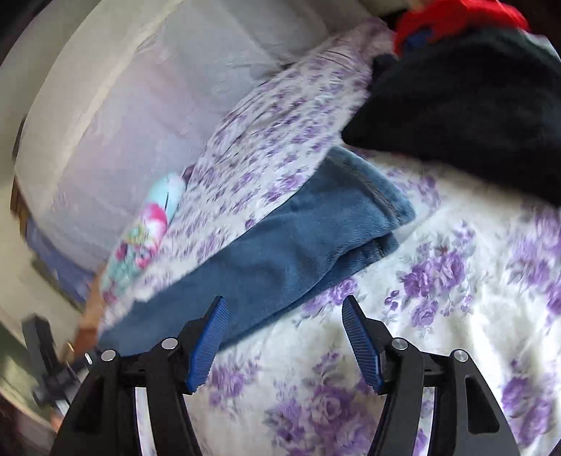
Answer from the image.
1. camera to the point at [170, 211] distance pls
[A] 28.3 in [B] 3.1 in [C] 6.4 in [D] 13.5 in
[A]
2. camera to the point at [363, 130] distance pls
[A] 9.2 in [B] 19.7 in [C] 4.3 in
[A]
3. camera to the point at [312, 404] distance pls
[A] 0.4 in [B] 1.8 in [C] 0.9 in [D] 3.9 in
[D]
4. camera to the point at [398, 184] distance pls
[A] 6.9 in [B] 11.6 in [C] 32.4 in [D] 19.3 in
[A]
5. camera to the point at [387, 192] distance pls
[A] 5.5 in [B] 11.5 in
[A]
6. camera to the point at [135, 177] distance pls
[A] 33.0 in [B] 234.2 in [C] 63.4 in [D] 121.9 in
[A]
